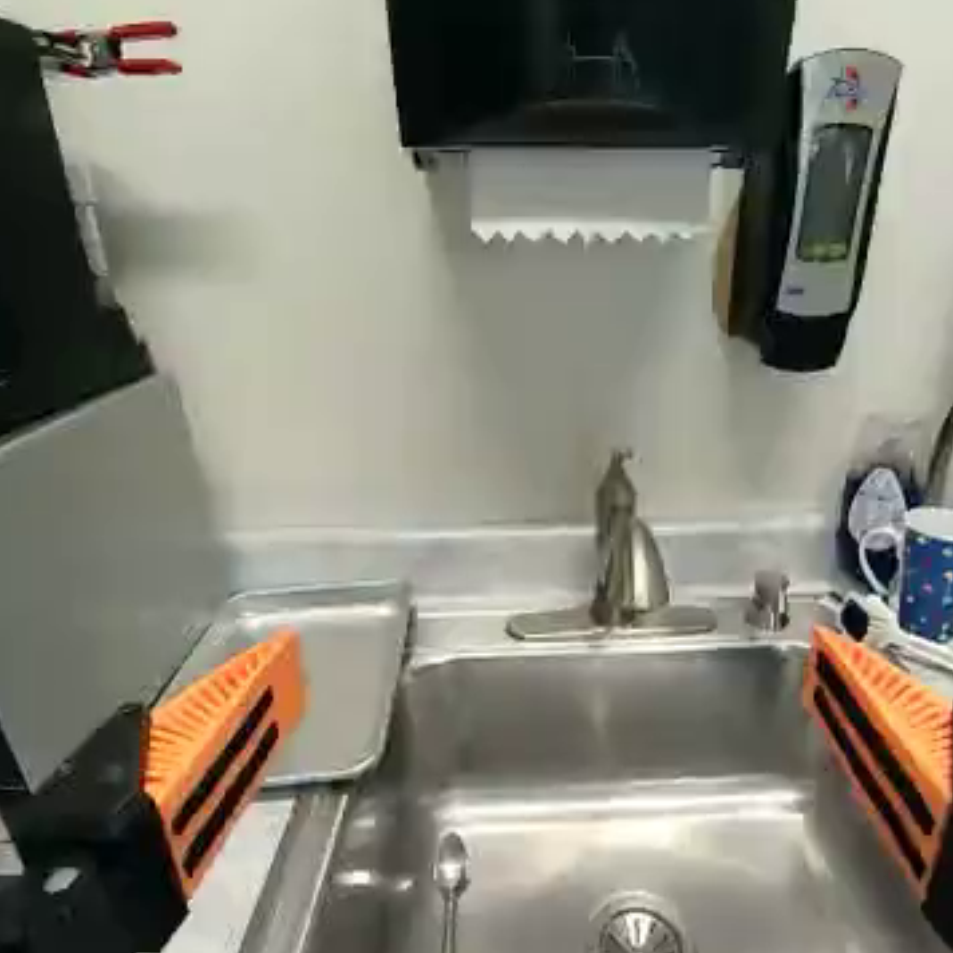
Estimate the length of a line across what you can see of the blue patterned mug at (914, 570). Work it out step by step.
Physical size ~ 13.3 cm
Endpoints: (898, 612), (940, 505)
Size in the image = sqrt((940 - 898)**2 + (612 - 505)**2) = 115 px
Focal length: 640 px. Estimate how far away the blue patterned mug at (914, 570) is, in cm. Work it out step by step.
Distance from the camera = focal length * physical size / size in the image = 640 * 13.3 / 115 = 74.0 cm
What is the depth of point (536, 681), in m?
0.755
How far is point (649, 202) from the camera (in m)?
0.532
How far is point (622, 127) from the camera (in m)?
0.483
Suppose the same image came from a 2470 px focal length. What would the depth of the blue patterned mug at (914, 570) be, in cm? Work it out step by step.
Distance from the camera = focal length * physical size / size in the image = 2470 * 13.3 / 115 = 285.7 cm
